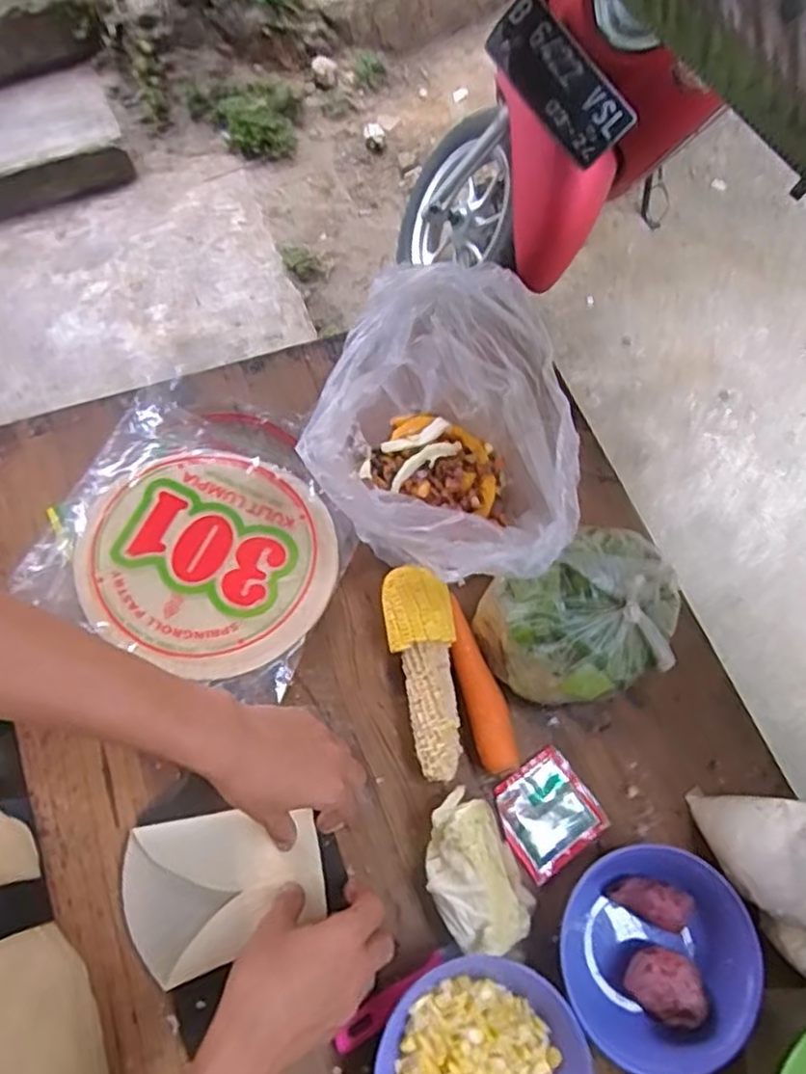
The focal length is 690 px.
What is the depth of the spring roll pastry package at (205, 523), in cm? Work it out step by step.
Edge pixels: (49, 507), (308, 636)
Actual span ~ 26.4 cm
Span in pixels = sqrt((308 - 49)**2 + (636 - 507)**2) = 289 px
Depth = focal length * actual span / span in pixels = 690 * 26.4 / 289 = 63.0 cm
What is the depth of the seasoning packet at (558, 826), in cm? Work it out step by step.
Edge pixels: (513, 772), (576, 856)
Actual span ~ 8.6 cm
Span in pixels = sqrt((576 - 513)**2 + (856 - 772)**2) = 105 px
Depth = focal length * actual span / span in pixels = 690 * 8.6 / 105 = 56.5 cm
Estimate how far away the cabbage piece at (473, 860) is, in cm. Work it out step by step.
Edge pixels: (438, 805), (509, 953)
Actual span ~ 12.3 cm
Span in pixels = sqrt((509 - 438)**2 + (953 - 805)**2) = 164 px
Depth = focal length * actual span / span in pixels = 690 * 12.3 / 164 = 51.8 cm
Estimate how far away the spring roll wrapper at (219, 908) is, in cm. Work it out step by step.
Edge pixels: (121, 901), (327, 901)
Actual span ~ 15.7 cm
Span in pixels = 327 - 121 = 206 px
Depth = focal length * actual span / span in pixels = 690 * 15.7 / 206 = 52.6 cm
